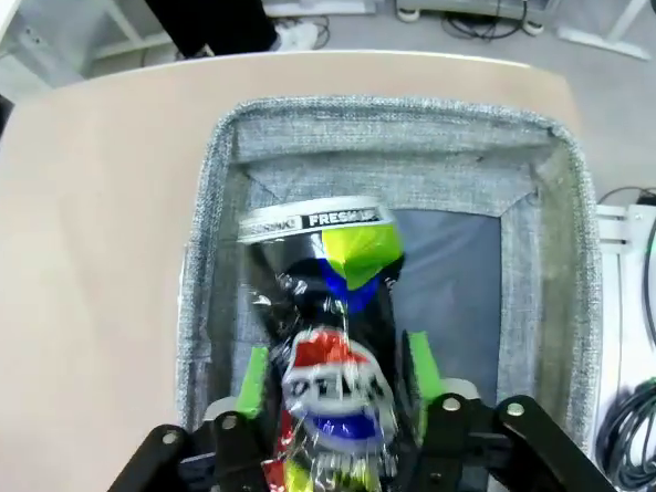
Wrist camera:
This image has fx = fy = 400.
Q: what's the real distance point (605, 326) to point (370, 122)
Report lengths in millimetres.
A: 368 mm
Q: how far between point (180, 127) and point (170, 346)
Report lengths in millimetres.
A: 182 mm
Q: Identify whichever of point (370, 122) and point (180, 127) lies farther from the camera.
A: Point (180, 127)
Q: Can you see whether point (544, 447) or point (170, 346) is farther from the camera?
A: Point (170, 346)
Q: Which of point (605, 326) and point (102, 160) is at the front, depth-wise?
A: Point (102, 160)
